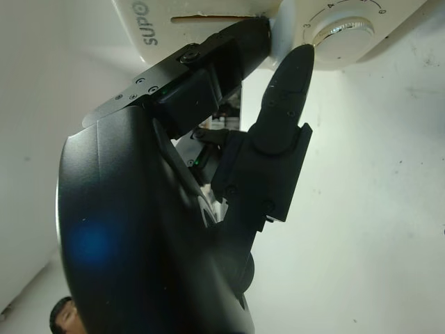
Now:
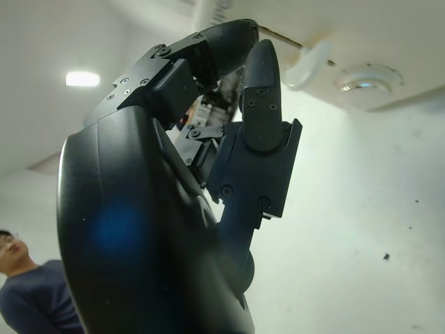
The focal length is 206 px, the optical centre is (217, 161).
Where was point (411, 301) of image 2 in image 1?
out of view
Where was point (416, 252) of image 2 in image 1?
out of view
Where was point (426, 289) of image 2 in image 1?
out of view
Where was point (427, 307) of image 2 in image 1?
out of view
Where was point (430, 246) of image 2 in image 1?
out of view
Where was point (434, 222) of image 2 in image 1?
out of view
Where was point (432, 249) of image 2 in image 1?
out of view
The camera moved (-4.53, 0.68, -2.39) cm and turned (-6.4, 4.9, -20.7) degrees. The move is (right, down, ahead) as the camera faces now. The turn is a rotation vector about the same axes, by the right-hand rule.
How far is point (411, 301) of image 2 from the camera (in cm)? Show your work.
Match in image 1: out of view, so can't triangulate
Estimated depth: about 10.4 cm
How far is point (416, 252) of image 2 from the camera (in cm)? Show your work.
Match in image 1: out of view, so can't triangulate
Estimated depth: about 10.9 cm
